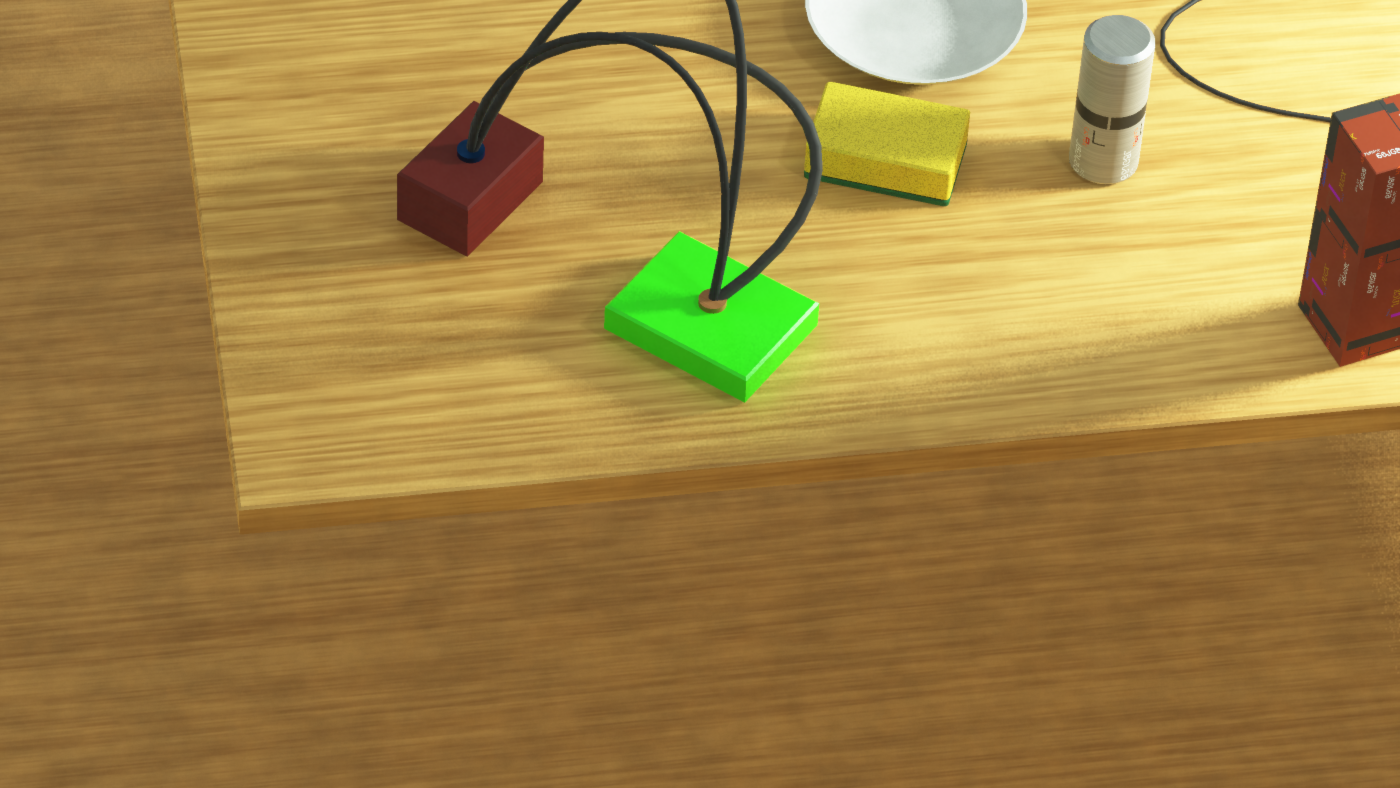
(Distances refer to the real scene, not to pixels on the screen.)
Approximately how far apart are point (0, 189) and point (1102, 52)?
1.358 metres

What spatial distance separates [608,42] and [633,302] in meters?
0.192

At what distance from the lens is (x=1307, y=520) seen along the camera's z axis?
15.861ft

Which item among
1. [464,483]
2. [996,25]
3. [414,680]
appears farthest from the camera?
[414,680]

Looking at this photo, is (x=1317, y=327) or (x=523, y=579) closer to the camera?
(x=1317, y=327)

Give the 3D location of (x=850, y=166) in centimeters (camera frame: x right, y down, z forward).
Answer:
(11.3, -17.1, 413.0)

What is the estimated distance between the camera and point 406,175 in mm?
4064

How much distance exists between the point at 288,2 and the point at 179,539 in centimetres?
67.7

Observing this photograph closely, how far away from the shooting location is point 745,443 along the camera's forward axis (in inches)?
156.21

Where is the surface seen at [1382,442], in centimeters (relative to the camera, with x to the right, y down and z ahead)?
(60.9, 4.3, 490.1)

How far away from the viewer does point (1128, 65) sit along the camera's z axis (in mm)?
4064

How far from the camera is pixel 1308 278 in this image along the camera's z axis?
159.51 inches

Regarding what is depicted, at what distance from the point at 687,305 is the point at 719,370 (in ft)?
0.209

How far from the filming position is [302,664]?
4.676 meters

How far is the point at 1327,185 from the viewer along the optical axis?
397.6 cm

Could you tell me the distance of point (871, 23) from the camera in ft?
13.991

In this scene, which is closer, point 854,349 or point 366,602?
point 854,349

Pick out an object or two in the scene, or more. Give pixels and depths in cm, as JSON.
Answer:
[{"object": "can", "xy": [1111, 99], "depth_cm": 409.0}]
